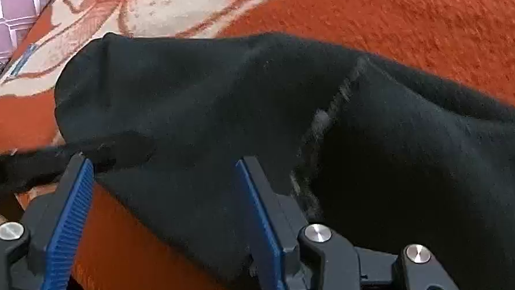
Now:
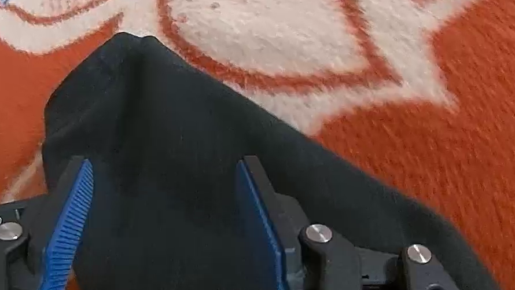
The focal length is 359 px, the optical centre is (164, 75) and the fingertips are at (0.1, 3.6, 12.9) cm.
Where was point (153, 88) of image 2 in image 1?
[113, 55]
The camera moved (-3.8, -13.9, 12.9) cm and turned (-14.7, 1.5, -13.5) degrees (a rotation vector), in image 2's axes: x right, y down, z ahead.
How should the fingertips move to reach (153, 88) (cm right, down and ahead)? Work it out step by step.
In image 1: (113, 55)
Lens distortion: small
Without the rotation = (113, 55) rotated by (14.7, -1.5, 13.5) degrees = (118, -54)
Shift in y = -54 - 88 = -142 px
Pixels from centre = -54 - 75 = -129 px
Depth = (focal length * move down - pixels from centre * move ahead) / shift = (359 * (-13.9) - (-129) * 12.9) / (-142) = (-4990.1 - (-1664.1)) / (-142) = -3326 / (-142) = 23.4 cm
Right of the camera = (x - centre x) * depth / focal length = (153 - 164) * 23.4 / 359 = -0.7 cm
Down from the camera = (y - centre y) * depth / focal length = (88 - 75) * 23.4 / 359 = 0.8 cm
Offset = (right, down, depth) - fingertips = (-0.7, 0.8, 23.4) - (0.1, 3.6, 12.9) = (-0.8, -2.8, 10.5) cm
Between the fingers? no
